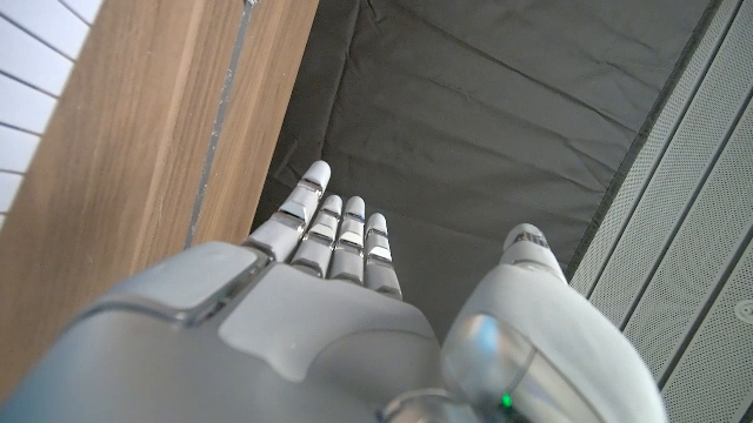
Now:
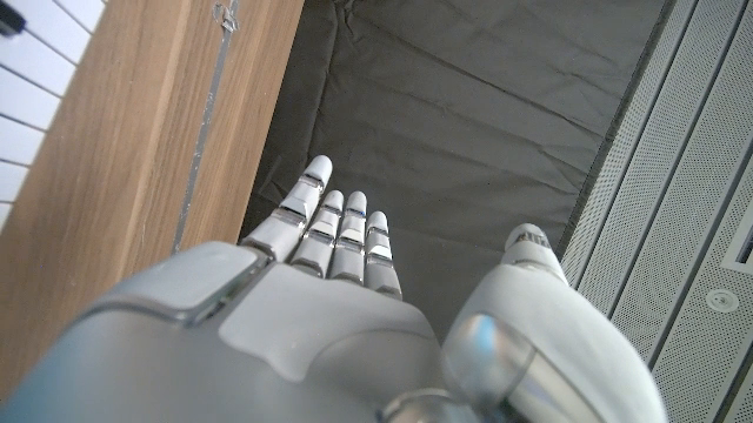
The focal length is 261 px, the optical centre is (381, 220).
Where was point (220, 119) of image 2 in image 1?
[238, 98]
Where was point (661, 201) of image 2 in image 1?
[692, 204]
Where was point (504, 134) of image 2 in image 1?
[529, 125]
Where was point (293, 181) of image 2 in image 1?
[308, 166]
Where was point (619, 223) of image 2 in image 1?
[643, 225]
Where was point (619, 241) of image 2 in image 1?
[642, 243]
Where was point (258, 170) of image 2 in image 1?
[274, 154]
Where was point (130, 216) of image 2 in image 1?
[147, 194]
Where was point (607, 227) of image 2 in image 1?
[630, 228]
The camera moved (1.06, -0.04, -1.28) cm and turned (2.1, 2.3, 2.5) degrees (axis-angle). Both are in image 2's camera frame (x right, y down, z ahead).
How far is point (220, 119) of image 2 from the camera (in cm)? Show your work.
In image 1: (238, 98)
Lens distortion: small, but non-square pixels can throw off triangulation
Depth by eye ≈ 34.7 cm
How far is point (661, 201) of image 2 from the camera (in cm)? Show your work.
In image 1: (692, 204)
Lens distortion: small
Without the rotation = (692, 204) rotated by (-2.1, -2.3, -2.5) degrees = (666, 201)
Disparity in x = 666 − 661 = 5 px, too small to triangulate
Depth by eye ≈ 116.3 cm
